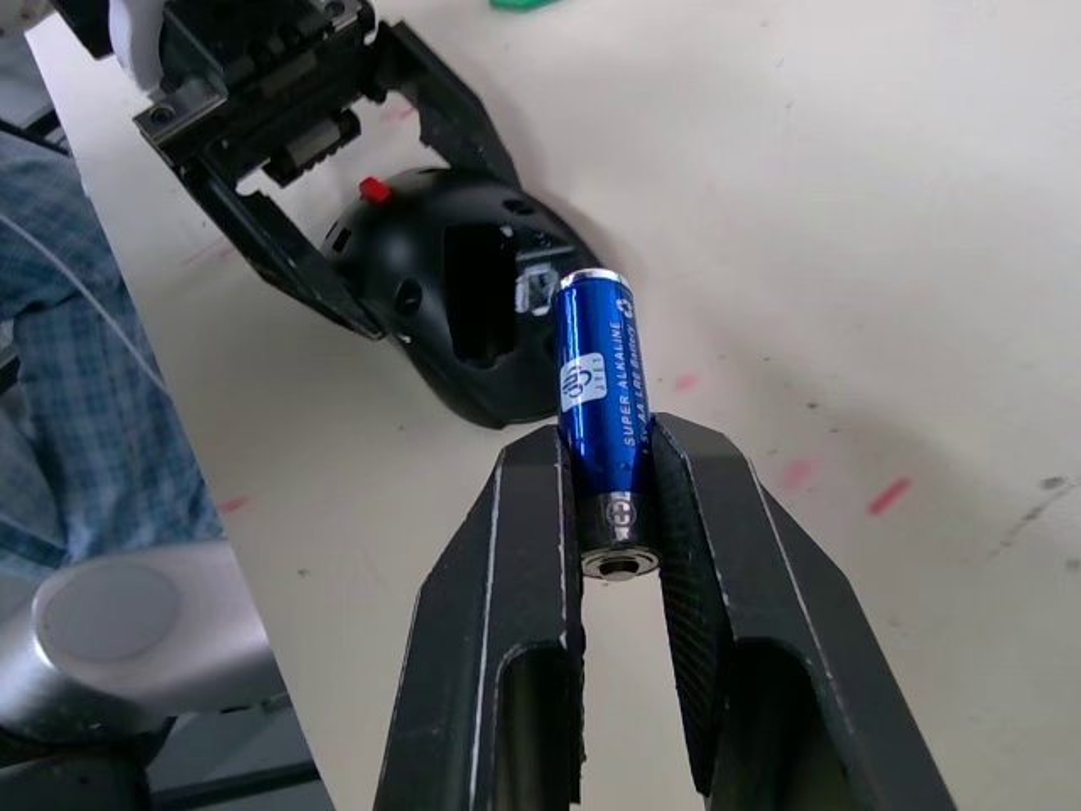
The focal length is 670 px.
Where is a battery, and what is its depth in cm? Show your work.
Position in the image: (598, 353)
Edge pixels: (559, 426), (649, 421)
Size in pixels = sqrt((649 - 559)^2 + (426 - 421)^2) = 90 px
Physical size: about 1.3 cm
Depth = focal length * physical size / size in pixels = 670 * 1.3 / 90 = 9.7 cm
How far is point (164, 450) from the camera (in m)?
0.807
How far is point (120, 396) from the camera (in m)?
0.773
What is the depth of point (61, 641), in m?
0.314
